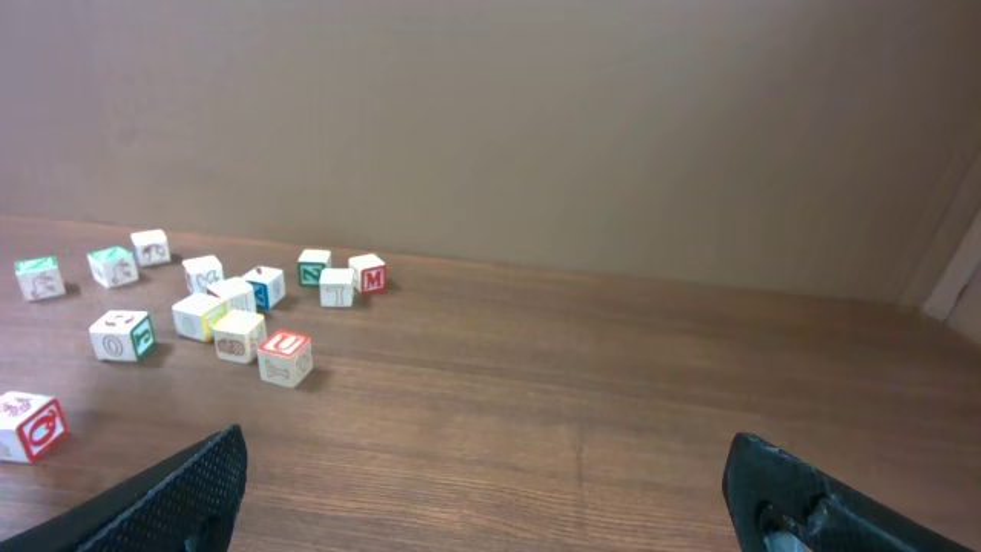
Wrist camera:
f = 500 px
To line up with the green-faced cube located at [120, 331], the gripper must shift left.
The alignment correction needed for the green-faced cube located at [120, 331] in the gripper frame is 28.7 centimeters left and 12.9 centimeters down.
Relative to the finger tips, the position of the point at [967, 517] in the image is lower.
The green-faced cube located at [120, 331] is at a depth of 38.5 centimeters.
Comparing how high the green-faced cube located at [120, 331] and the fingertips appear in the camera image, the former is higher.
